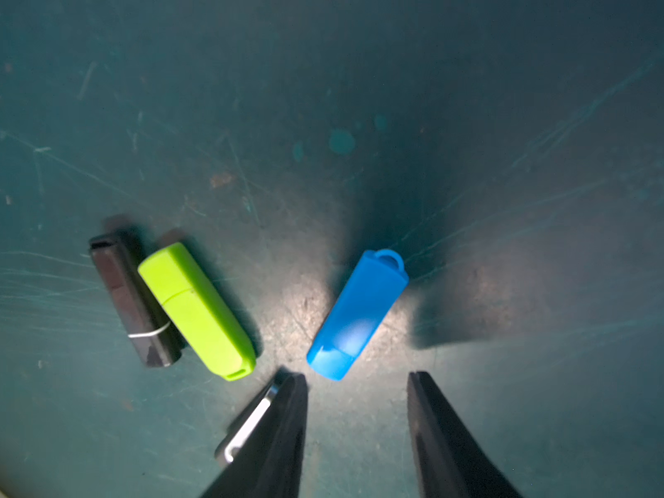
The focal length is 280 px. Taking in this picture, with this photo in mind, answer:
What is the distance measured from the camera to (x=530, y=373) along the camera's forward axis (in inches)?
4.01

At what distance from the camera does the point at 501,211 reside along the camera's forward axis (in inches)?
3.38

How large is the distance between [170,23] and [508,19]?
0.332 feet

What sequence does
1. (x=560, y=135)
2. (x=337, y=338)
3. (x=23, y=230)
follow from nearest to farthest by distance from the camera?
(x=560, y=135)
(x=337, y=338)
(x=23, y=230)

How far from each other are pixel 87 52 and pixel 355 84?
94 mm

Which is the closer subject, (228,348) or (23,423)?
(228,348)

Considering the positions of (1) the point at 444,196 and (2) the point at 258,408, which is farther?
(2) the point at 258,408

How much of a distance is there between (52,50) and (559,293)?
192 millimetres

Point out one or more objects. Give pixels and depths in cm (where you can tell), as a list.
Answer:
- blue flash drive (357, 314): 10.0 cm
- silver band (150, 334)

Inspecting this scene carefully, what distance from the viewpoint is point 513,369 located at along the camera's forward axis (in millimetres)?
103

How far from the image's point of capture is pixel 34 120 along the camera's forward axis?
0.371ft

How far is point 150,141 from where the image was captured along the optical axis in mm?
105

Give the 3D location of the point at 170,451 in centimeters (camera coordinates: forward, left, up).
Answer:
(16.5, 8.9, -10.5)

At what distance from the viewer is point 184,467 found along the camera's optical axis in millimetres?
167

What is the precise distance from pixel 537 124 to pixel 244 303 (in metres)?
0.119

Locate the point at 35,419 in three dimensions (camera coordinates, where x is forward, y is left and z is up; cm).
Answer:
(18.2, 17.6, -9.5)

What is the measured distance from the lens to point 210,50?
9.0cm

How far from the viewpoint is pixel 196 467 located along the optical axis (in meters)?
0.165
